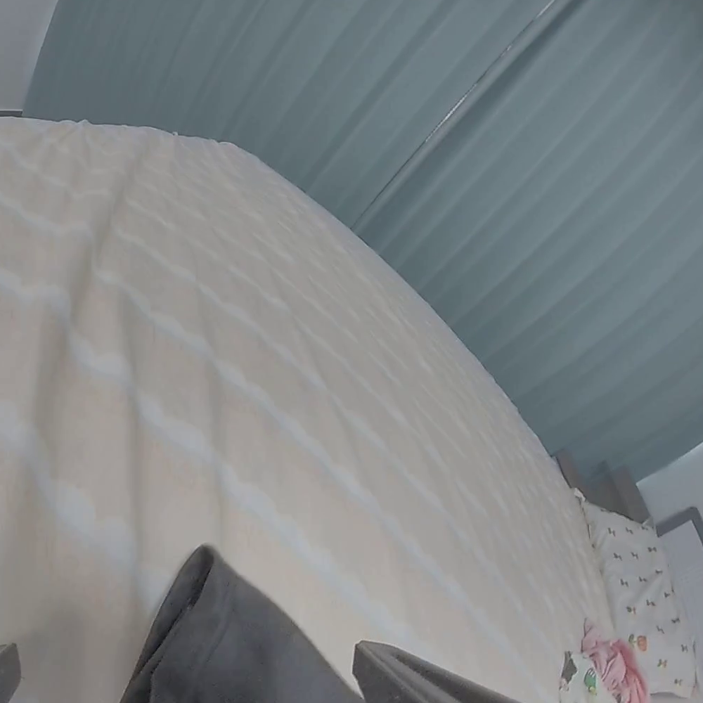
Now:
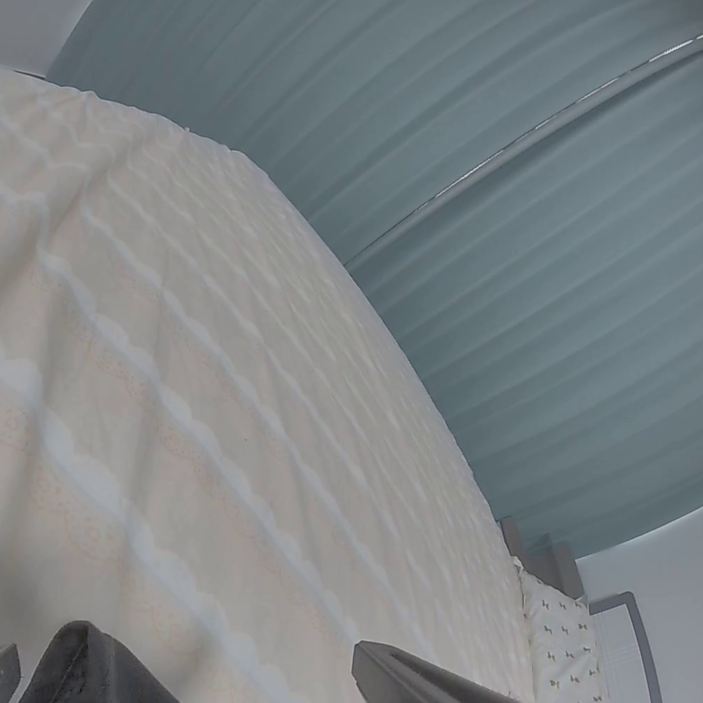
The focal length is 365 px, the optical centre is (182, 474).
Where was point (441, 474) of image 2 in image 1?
[482, 412]
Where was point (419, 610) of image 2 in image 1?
[477, 533]
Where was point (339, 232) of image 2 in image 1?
[339, 197]
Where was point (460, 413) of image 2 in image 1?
[495, 353]
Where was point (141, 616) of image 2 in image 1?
[239, 534]
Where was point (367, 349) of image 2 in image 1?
[388, 304]
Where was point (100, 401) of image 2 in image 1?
[173, 377]
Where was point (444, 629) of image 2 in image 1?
[506, 552]
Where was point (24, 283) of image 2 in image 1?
[92, 296]
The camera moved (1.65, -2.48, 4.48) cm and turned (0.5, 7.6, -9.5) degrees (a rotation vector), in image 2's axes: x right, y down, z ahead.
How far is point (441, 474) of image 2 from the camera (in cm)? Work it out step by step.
Match in image 1: (482, 412)
Lens distortion: too large to triangulate
Depth by eye ≈ 62.9 cm
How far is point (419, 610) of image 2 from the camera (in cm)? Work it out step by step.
Match in image 1: (477, 533)
Lens distortion: too large to triangulate
Depth by eye ≈ 33.3 cm
